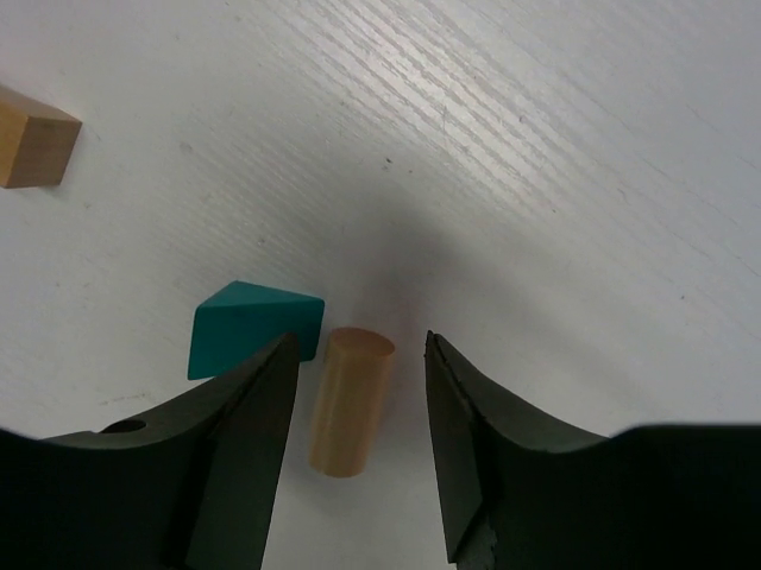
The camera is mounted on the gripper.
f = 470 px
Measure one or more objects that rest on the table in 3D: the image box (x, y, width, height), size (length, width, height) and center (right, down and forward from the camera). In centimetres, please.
- wooden cylinder: [309, 328, 86, 149]; [5.2, 2.3, 2.3]; [-1.1, 4.1, 17.1] cm

